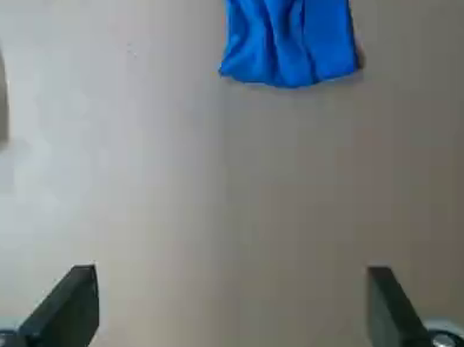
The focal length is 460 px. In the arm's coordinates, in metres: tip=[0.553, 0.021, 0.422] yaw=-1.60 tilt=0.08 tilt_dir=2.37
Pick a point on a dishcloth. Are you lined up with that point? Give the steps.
Dishcloth: pixel (290, 21)
Where the gripper would land: (273, 96)
Offset right in the picture ≈ 0.019 m
Offset up in the picture ≈ 0.091 m
Picture right, in the arm's axes = (cos(yaw), sin(yaw)) = (cos(-1.60), sin(-1.60)) = (-0.029, -1.000)
Picture up, in the arm's axes = (-sin(yaw), cos(yaw)) = (1.000, -0.029)
Move = offset right · picture right + offset up · picture up = 0.019 · (-0.029, -1.000) + 0.091 · (1.000, -0.029) = (0.090, -0.022) m
New position = tip + move = (0.553, 0.021) + (0.090, -0.022) = (0.643, -0.001) m
Distance to move = √(0.090² + (-0.022)²) = 0.093 m
Lined up (within 0.02 m)? 0.093 ≥ 0.02, so no
